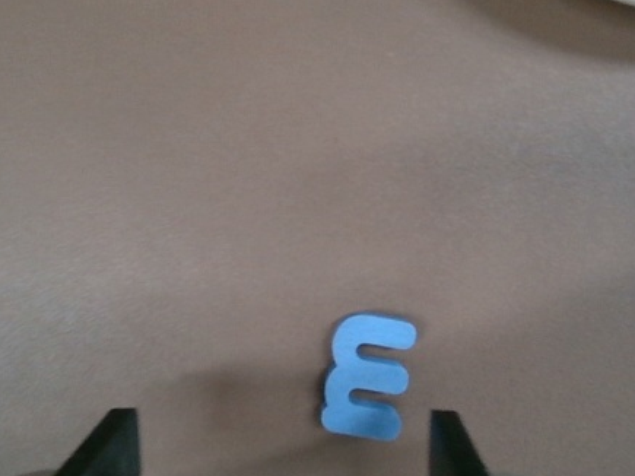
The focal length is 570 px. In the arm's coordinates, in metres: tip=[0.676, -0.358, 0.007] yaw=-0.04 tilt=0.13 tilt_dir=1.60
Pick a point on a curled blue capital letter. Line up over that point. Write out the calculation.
Curled blue capital letter: pixel (353, 416)
Where the gripper would land: (286, 433)
Offset right in the image ≈ 0.021 m
Offset up in the image ≈ 0.007 m
Image right, in the arm's axes = (cos(yaw), sin(yaw)) = (cos(-0.04), sin(-0.04)) = (0.999, -0.040)
Image up, in the arm's axes = (-sin(yaw), cos(yaw)) = (0.040, 0.999)
Move = offset right × image right + offset up × image up = 0.021 × (0.999, -0.040) + 0.007 × (0.040, 0.999) = (0.021, 0.006) m
Goal = tip + move = (0.676, -0.358) + (0.021, 0.006) = (0.697, -0.352) m
Length of the move = √(0.021² + 0.006²) = 0.022 m
Lined up before the move (within 0.02 m)? 0.022 ≥ 0.02, so no
